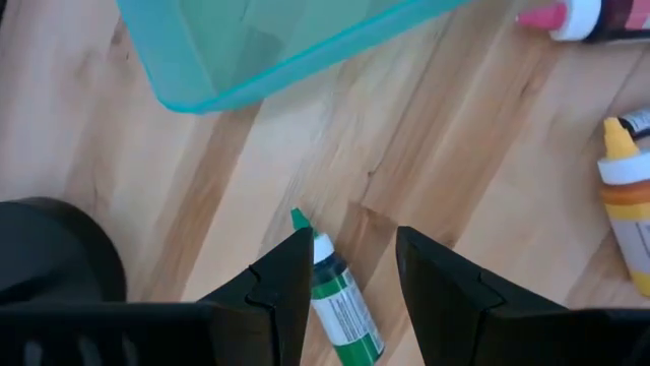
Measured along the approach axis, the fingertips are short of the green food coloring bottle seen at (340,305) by 88 millimeters.
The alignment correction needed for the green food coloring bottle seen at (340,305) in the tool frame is 1 millimeter to the left and 99 millimeters down.
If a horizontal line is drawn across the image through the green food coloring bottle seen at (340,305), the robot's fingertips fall above it.
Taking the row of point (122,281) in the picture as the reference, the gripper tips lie above it.
